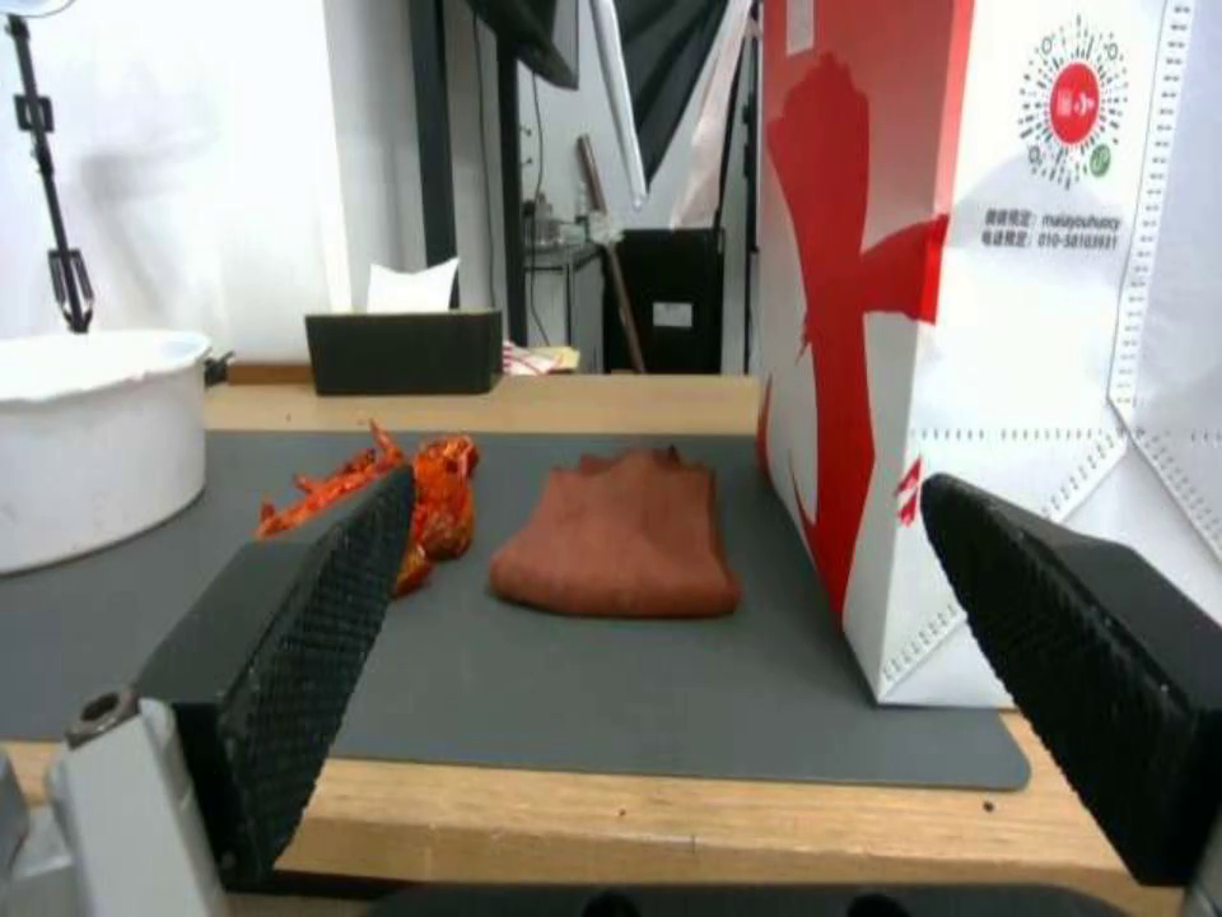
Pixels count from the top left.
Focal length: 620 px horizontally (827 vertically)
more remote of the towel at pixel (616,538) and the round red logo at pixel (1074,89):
The towel.
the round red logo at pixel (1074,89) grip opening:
1.8 cm.
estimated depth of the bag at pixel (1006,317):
24.7 cm.
